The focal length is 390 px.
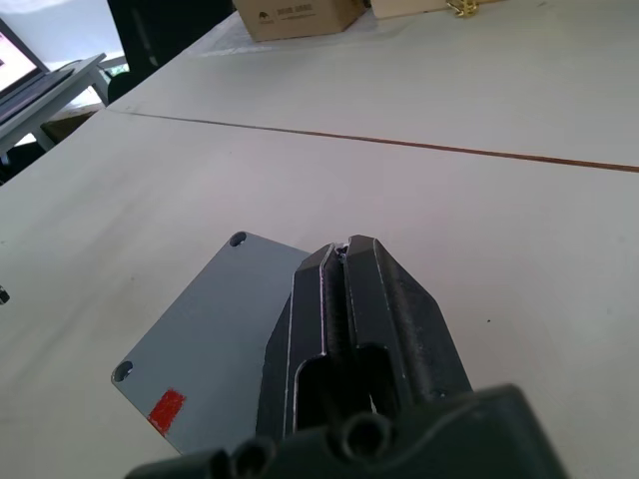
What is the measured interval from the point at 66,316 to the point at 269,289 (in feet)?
0.712

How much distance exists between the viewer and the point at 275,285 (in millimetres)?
127

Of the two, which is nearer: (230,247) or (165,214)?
(230,247)

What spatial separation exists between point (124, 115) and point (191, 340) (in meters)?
0.503

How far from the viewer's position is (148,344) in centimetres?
12.5

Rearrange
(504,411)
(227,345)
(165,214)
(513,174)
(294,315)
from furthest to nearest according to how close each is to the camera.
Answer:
(165,214) > (513,174) > (227,345) > (294,315) > (504,411)

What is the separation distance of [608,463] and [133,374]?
0.474ft

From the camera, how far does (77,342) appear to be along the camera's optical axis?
0.806 feet

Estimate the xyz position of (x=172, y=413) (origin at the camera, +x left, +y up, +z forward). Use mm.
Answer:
(39, -46, 102)

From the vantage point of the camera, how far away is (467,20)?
362 mm

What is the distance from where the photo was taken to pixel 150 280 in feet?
0.850

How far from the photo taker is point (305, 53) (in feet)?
1.370

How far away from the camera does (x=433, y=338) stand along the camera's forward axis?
64mm

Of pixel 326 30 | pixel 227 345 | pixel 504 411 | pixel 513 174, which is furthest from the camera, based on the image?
pixel 326 30

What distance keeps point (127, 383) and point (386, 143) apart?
8.06 inches

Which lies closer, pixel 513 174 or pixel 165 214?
pixel 513 174

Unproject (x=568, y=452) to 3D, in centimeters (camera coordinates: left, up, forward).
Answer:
(-7.6, -6.6, 12.0)

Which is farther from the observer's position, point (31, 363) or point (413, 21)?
point (413, 21)

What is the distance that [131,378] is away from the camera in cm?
11.7

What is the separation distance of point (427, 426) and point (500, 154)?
21.3 centimetres

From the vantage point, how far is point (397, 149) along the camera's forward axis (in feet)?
0.826

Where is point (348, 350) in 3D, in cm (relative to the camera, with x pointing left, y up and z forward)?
(-0.5, -1.9, 6.5)
